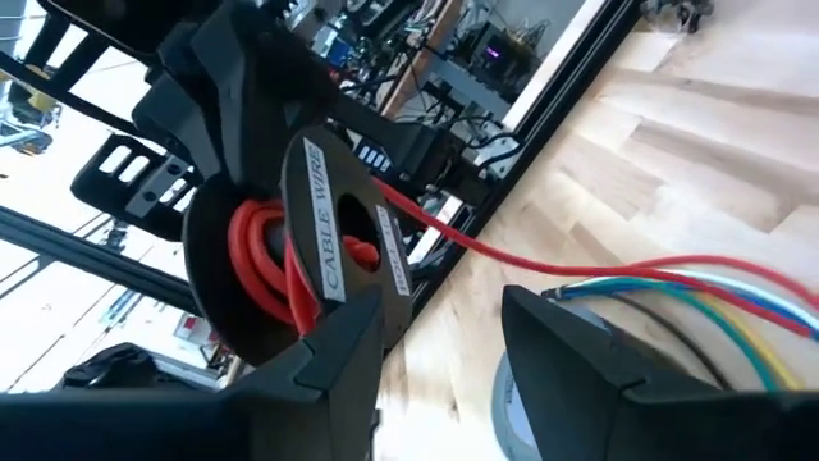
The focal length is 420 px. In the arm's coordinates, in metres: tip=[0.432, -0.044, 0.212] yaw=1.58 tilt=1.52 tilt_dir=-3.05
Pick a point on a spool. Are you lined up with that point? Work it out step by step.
Spool: pixel (309, 243)
Going straight down, the gripper lands at: (447, 297)
Error right in the image ≈ -0.005 m
Error up in the image ≈ -0.001 m
Image right, in the arm's axes = (cos(yaw), sin(yaw)) = (cos(1.58), sin(1.58)) = (-0.009, 1.000)
Image up, in the arm's axes = (-sin(yaw), cos(yaw)) = (-1.000, -0.009)
Move = error right × image right + error up × image up = -0.005 × (-0.009, 1.000) + (-0.001) × (-1.000, -0.009) = (0.001, -0.005) m
Goal = tip + move = (0.432, -0.044) + (0.001, -0.005) = (0.433, -0.049) m
Distance to move = √(0.001² + (-0.005)²) = 0.005 m
Lined up (within 0.02 m)? 0.005 < 0.02, so yes
